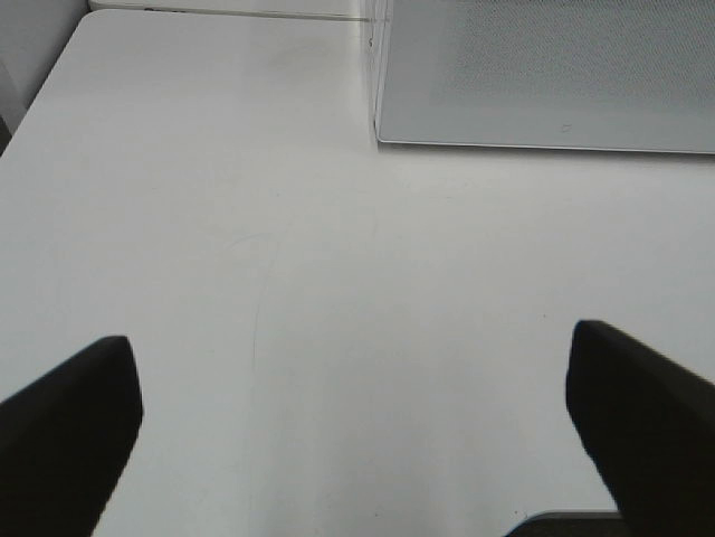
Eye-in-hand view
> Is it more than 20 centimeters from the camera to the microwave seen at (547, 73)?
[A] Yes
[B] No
[A] Yes
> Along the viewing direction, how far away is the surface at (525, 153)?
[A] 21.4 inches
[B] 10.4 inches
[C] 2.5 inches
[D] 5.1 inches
[A] 21.4 inches
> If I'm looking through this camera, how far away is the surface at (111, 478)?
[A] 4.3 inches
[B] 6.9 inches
[A] 4.3 inches
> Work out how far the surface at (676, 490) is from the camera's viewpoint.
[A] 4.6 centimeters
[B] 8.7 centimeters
[B] 8.7 centimeters
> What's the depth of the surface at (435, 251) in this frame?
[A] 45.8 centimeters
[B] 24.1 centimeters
[A] 45.8 centimeters
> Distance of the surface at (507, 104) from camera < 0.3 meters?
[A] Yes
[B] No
[B] No
